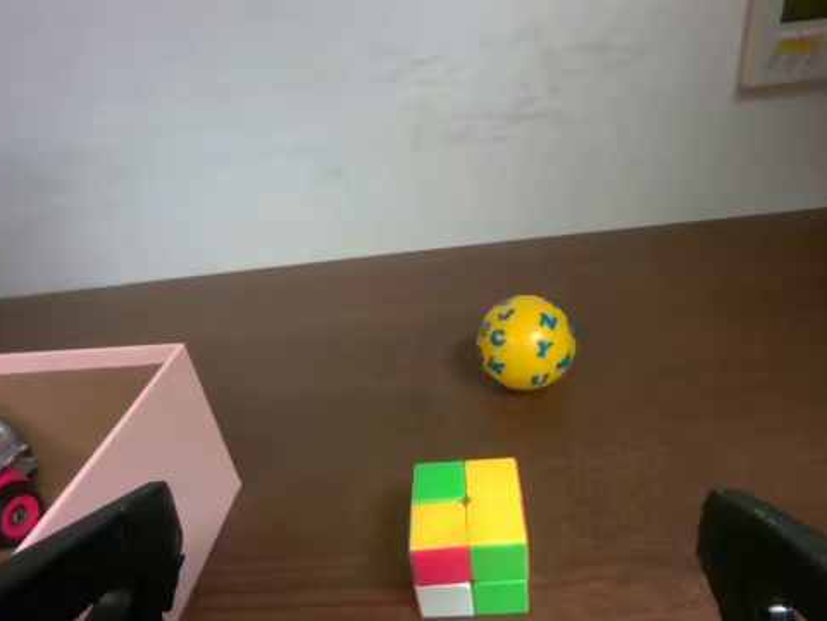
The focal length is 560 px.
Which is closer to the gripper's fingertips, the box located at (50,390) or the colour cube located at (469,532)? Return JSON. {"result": "colour cube"}
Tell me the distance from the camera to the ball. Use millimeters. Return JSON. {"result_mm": 355}
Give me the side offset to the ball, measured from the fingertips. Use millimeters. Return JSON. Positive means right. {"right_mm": 49}
